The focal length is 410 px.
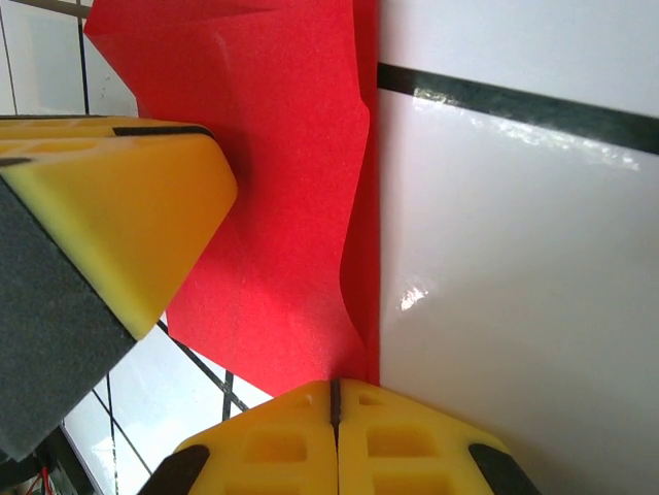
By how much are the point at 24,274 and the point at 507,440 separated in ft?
0.273

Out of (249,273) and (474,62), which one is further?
(249,273)

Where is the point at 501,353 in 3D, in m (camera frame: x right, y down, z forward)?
(0.028, 0.017, 0.066)

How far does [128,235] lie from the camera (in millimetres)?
70

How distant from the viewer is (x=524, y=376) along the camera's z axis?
0.065m

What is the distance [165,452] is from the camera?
0.599 ft

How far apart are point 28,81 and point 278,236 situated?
18.5 cm

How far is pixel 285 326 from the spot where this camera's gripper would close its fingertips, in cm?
2.2

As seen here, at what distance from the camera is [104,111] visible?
14.6cm

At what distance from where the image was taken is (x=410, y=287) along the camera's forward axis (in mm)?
75

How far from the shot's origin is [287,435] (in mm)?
70

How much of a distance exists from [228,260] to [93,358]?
0.140 feet

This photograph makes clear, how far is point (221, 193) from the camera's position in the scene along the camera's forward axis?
88 mm

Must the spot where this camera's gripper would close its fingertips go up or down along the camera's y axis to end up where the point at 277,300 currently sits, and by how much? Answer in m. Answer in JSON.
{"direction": "up", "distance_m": 0.023}

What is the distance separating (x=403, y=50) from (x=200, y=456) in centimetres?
7.1

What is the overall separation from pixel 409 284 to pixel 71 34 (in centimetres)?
15.9

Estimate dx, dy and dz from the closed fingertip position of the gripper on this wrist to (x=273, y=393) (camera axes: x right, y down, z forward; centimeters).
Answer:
(-1.7, 0.4, 1.9)

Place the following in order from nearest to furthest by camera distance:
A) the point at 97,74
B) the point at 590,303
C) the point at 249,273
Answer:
1. the point at 590,303
2. the point at 249,273
3. the point at 97,74

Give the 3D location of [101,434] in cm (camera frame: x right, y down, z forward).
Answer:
(-14.3, 11.5, 25.3)

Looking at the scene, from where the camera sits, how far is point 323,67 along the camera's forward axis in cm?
7.2

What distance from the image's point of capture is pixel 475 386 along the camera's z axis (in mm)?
71

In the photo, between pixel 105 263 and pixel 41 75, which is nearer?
pixel 105 263

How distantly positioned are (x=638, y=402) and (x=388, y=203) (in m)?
0.047

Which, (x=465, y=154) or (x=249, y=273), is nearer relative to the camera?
(x=465, y=154)

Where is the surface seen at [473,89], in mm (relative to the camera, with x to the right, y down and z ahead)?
(21, -24, 60)

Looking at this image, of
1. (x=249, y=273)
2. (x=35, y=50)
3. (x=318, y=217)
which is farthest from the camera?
(x=35, y=50)

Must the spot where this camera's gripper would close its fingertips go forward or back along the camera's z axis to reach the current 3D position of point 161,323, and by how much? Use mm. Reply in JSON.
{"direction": "forward", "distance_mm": 60}
